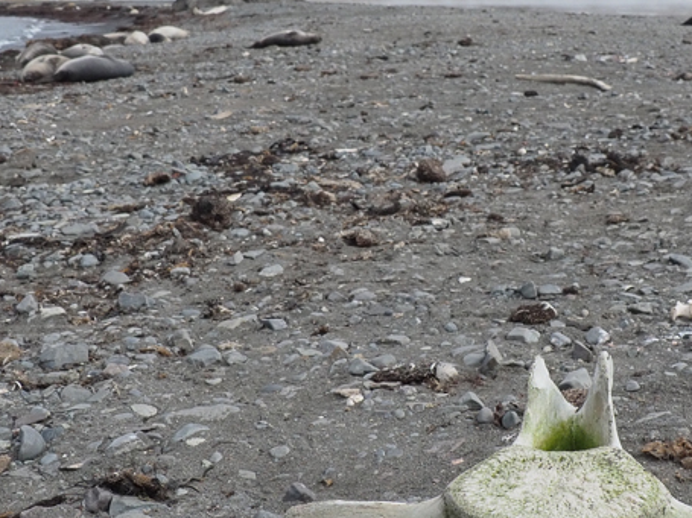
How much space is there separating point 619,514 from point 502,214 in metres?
5.18

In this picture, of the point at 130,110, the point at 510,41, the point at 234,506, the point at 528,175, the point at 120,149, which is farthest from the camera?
the point at 510,41

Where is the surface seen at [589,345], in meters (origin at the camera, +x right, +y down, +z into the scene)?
(1.43, 0.50, 5.38)

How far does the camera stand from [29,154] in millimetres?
10915

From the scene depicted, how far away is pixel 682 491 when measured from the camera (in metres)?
3.85

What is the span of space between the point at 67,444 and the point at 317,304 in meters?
2.16

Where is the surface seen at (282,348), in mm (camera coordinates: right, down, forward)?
(-378, 531, 5725)

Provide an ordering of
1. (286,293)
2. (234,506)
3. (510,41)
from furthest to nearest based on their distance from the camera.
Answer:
(510,41)
(286,293)
(234,506)

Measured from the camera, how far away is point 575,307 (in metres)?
5.92

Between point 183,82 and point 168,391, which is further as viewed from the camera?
point 183,82

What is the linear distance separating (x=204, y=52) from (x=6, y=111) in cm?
676

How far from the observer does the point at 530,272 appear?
666 centimetres

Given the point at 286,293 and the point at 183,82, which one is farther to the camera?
the point at 183,82

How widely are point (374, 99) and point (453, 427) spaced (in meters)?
8.75

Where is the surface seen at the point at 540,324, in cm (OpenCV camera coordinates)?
(121, 39, 570)

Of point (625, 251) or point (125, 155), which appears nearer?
point (625, 251)

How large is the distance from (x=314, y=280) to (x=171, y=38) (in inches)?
811

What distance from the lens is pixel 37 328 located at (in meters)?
6.33

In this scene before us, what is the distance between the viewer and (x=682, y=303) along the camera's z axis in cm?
580

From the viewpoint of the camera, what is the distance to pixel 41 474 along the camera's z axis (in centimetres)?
442

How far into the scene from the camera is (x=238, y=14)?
34.8 metres

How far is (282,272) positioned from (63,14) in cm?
5274

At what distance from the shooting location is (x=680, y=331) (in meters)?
5.40
